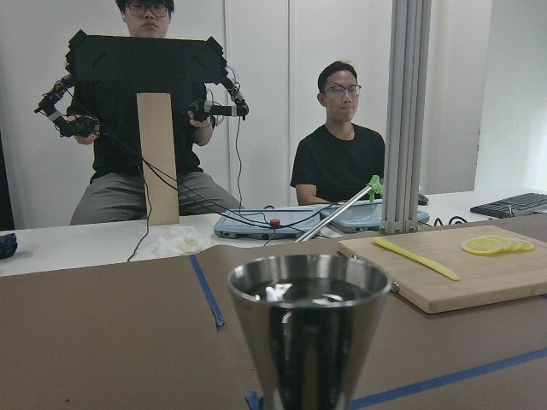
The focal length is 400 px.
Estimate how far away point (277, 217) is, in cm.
118.2
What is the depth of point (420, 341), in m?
0.41
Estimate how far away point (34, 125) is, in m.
2.14
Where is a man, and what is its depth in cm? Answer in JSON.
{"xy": [337, 160], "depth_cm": 185.9}
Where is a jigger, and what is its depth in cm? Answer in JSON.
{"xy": [308, 336], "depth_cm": 10.2}
